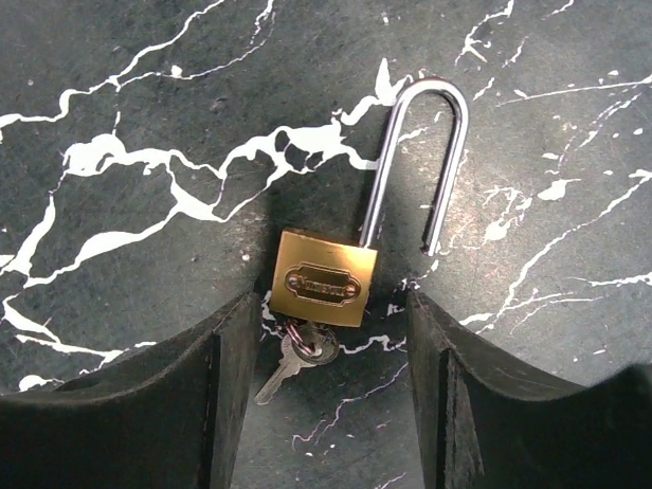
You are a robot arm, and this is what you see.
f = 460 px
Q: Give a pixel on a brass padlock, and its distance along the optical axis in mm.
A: (324,278), 142 mm
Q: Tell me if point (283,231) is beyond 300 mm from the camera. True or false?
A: False
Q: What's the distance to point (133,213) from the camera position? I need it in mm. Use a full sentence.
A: Point (133,213) sits 153 mm from the camera.
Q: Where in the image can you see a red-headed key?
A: This photo doesn't show any red-headed key.
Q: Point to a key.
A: (299,354)
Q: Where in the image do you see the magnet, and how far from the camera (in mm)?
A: No magnet in view, so I can't say.
